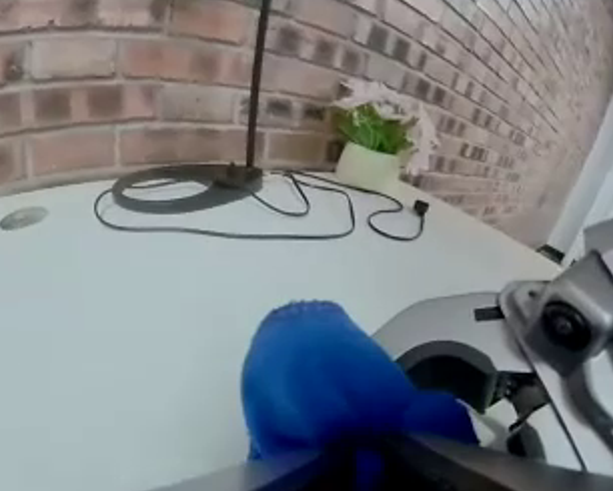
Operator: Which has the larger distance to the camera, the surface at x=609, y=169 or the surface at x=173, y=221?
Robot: The surface at x=609, y=169.
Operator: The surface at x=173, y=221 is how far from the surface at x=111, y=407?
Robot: It comes to 9 inches.
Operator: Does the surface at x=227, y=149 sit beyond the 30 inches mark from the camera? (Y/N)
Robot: N
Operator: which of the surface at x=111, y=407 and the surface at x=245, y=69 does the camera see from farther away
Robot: The surface at x=245, y=69 is further.
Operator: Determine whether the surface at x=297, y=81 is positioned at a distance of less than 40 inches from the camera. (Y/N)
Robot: Y
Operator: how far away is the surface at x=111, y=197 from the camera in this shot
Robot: 14 inches.
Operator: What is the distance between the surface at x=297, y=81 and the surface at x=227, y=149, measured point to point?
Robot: I get 7 inches.
